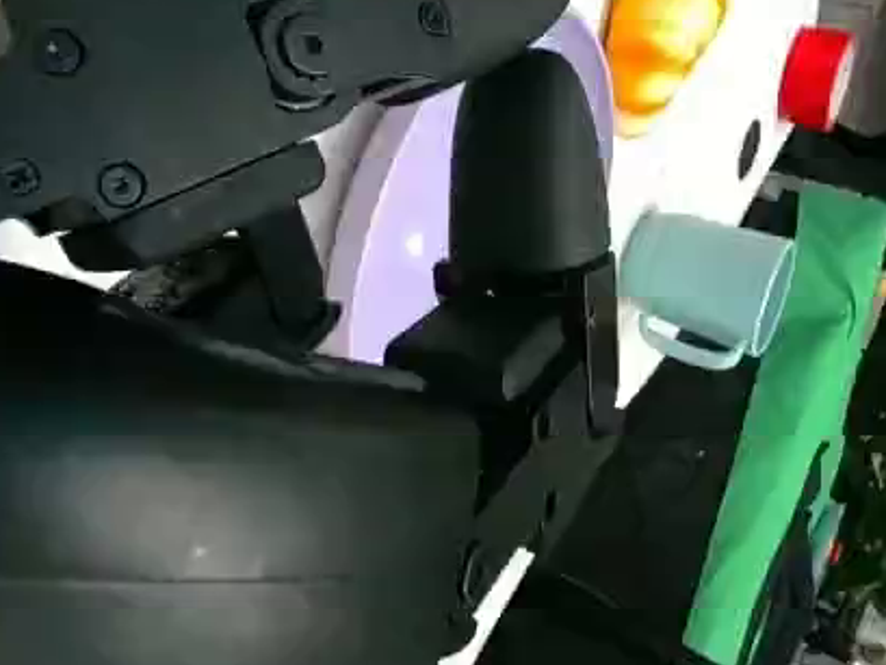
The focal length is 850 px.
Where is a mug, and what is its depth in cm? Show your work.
Position in the image: (707, 291)
Opposite edges: (684, 359), (716, 222)
Size in pixels = √((716 − 684)² + (359 − 222)²) = 141 px
Actual size ≈ 9.1 cm
Distance = focal length × actual size ÷ size in pixels = 850 × 9.1 ÷ 141 = 54.9 cm
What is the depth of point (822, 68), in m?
0.77
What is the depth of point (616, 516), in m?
0.90
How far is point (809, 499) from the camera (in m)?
1.18
